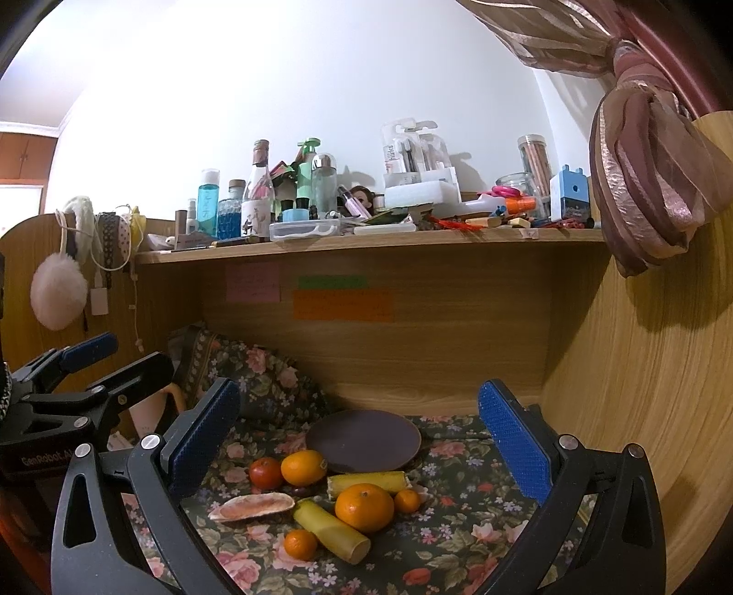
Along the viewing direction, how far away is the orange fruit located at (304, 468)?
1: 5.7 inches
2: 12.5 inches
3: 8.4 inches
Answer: 2
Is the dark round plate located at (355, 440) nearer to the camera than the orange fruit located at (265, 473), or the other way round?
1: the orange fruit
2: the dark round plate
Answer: 1
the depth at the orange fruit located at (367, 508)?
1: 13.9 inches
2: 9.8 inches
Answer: 2
